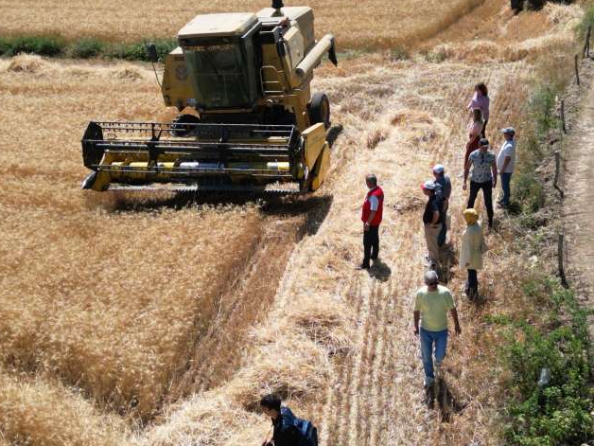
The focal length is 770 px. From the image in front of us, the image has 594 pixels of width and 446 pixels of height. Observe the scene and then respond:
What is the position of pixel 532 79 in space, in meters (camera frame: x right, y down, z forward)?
(5.96, -3.63, 19.17)

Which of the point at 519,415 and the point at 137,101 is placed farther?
the point at 137,101

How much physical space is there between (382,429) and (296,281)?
11.1 feet

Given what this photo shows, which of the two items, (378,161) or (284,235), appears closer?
(284,235)

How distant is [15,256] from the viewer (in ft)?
40.8

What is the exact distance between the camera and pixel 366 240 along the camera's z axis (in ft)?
38.1

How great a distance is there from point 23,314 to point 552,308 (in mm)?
7199

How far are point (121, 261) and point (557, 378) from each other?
6.76 meters

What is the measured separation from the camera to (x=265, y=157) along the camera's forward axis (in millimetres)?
14219

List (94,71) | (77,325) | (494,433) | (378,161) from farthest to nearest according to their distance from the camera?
(94,71)
(378,161)
(77,325)
(494,433)

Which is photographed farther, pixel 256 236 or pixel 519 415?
pixel 256 236

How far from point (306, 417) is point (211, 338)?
2.14 meters

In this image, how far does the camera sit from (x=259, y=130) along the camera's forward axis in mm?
15271

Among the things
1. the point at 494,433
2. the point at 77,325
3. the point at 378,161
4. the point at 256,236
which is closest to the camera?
the point at 494,433

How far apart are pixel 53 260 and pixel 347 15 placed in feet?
64.7

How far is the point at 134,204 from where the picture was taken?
47.6ft

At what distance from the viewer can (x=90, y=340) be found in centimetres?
1005

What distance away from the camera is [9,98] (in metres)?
21.1

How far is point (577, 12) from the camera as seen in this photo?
2445 cm

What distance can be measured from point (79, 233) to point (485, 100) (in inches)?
311

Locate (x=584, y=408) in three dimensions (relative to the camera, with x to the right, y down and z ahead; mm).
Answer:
(3183, 2056, 8404)

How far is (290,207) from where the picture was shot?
46.2 feet

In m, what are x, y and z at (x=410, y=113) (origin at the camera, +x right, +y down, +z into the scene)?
(2.62, -2.52, 17.53)
